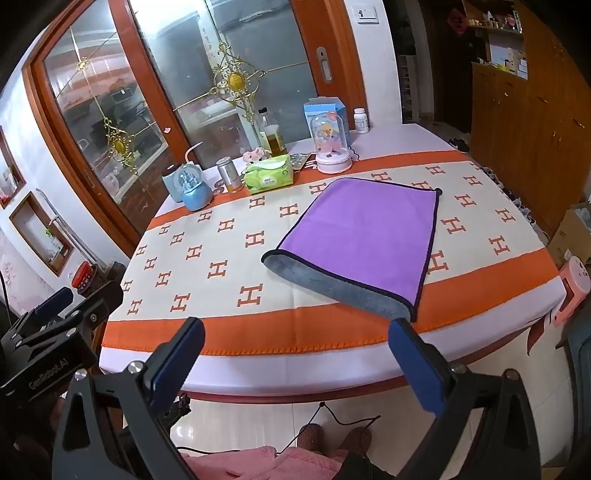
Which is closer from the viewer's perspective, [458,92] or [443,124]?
[458,92]

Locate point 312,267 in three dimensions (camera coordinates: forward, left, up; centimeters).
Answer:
(40.5, -2.9, -2.3)

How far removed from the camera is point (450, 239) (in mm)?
378

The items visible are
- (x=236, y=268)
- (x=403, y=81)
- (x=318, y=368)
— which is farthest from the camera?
(x=403, y=81)

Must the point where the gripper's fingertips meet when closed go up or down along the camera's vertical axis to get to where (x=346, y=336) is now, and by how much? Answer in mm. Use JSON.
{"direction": "down", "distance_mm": 89}

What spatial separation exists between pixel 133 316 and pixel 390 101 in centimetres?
119.1

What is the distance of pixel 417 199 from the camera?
46.5cm

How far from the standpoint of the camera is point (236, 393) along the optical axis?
0.315 m

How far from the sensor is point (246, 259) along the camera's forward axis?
0.484m

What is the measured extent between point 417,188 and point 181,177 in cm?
68.3

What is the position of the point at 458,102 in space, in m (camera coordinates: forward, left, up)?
(1.851, -2.121, 1.983)

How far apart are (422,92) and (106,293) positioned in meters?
3.806

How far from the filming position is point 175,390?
7.3cm

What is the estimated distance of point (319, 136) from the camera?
1.859 ft

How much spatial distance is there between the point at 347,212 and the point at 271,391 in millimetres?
391

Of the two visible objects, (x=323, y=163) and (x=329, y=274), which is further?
(x=323, y=163)

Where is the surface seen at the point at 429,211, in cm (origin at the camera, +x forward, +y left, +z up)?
(43.3, -29.6, 9.5)

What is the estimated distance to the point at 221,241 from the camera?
1.797 feet

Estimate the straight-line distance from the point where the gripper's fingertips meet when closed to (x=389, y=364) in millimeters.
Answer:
233

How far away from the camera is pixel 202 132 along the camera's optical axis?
851 mm

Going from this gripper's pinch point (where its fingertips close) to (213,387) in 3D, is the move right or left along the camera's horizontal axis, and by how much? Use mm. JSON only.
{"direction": "left", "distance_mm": 142}

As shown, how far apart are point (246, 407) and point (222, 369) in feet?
2.667

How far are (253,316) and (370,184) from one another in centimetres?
42.1

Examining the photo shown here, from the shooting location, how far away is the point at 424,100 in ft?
7.845

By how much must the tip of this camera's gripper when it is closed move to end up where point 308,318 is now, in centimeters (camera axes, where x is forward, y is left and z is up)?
(23.0, -1.9, -6.8)

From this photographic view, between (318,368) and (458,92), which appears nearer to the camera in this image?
(318,368)

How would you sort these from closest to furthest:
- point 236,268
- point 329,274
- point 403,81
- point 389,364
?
1. point 389,364
2. point 329,274
3. point 236,268
4. point 403,81
